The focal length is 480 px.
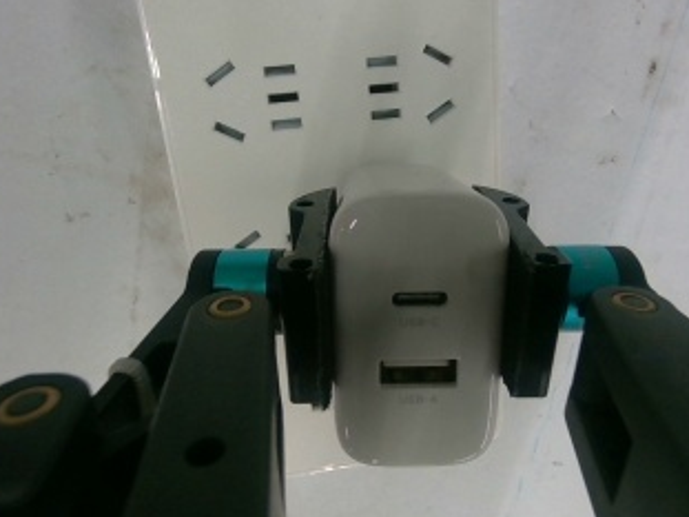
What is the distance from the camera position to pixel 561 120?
15.7cm

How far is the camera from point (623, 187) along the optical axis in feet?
0.541

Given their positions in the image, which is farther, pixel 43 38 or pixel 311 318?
pixel 43 38

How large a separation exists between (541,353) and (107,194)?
13.3 cm

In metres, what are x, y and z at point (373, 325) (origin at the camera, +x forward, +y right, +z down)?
(0.090, 0.005, 0.012)

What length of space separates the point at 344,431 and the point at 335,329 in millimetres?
23

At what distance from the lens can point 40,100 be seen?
0.143 metres

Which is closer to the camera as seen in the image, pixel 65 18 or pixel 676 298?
pixel 65 18

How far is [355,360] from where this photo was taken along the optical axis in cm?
9.2

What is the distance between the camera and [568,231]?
0.168 metres

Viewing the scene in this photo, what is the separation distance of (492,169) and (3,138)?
0.465 ft

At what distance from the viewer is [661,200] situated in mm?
167

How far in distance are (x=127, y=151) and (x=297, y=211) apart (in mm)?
76

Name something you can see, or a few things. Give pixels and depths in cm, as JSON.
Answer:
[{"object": "white charger", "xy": [419, 322], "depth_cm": 8.9}, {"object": "white power strip", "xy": [328, 103], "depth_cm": 12.1}]

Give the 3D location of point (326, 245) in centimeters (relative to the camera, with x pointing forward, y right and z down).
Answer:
(8.9, -0.3, -0.2)

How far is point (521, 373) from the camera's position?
0.086 meters

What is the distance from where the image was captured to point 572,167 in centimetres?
16.1

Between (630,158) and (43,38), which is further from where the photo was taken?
(630,158)
